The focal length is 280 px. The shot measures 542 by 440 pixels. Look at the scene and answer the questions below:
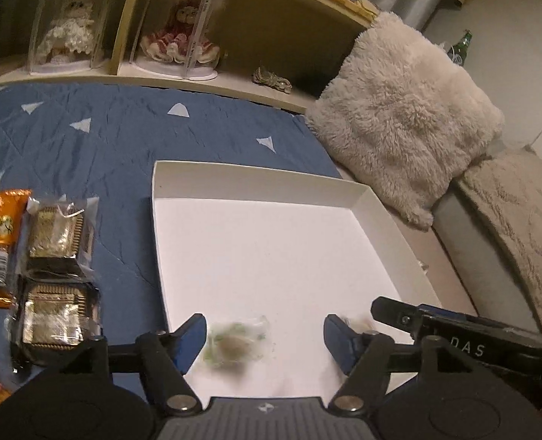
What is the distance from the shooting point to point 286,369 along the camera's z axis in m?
0.226

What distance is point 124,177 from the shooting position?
29.4 cm

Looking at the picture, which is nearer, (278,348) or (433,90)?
(278,348)

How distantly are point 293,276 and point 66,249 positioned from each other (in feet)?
0.746

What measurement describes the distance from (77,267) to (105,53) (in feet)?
1.608

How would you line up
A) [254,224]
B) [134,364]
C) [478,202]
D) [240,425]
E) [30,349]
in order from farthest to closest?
1. [478,202]
2. [254,224]
3. [30,349]
4. [134,364]
5. [240,425]

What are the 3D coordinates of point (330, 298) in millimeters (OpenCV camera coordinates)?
(67, 87, 304)

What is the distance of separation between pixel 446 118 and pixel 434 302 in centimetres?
35.6

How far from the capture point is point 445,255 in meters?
0.560

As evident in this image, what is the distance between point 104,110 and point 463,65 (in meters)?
1.149

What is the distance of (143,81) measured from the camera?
0.445 metres

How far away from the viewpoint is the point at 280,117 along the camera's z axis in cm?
54.5

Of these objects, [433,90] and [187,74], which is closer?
[433,90]

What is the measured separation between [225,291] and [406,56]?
53.2cm

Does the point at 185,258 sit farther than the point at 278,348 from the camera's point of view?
Yes

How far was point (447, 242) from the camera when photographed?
1.840 ft

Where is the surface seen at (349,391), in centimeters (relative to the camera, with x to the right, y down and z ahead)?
(2.0, 4.3, 6.0)

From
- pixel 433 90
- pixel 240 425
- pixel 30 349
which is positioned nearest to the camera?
pixel 240 425

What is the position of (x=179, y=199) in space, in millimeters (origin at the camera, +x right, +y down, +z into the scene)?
(-103, -24, 308)

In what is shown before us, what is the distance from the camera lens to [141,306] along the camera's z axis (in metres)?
0.216

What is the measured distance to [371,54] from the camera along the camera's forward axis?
476mm

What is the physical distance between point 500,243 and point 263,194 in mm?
501

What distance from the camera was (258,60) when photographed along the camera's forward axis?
738mm
